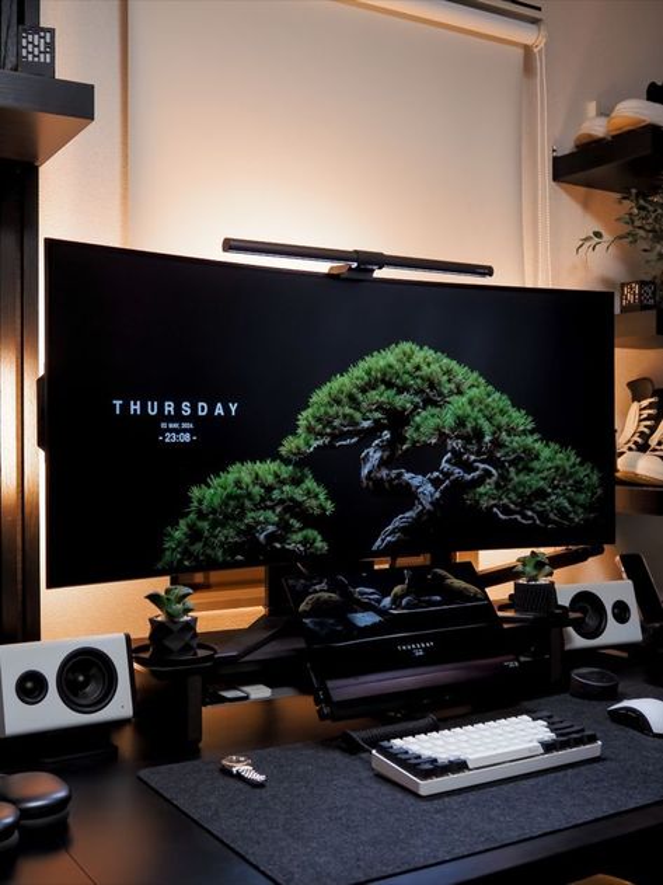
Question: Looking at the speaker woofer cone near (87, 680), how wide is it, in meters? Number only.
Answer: 0.078

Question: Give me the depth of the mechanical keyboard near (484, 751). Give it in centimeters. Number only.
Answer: 192.9

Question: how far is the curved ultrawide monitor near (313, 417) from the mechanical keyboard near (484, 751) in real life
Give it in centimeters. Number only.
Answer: 57.3

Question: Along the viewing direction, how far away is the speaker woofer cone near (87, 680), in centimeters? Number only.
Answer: 203.4

